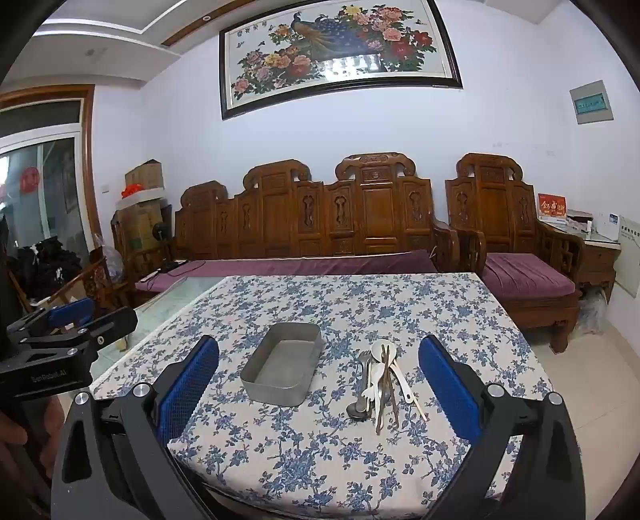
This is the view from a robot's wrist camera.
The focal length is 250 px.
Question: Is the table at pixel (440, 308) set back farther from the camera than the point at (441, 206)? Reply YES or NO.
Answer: NO.

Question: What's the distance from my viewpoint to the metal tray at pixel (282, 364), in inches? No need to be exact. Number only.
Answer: 20

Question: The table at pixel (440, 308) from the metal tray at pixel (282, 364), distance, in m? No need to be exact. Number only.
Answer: 0.46

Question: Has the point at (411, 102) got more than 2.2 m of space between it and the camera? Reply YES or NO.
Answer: NO.

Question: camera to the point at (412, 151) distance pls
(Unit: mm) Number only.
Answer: 1385

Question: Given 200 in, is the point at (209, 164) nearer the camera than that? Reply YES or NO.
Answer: YES.

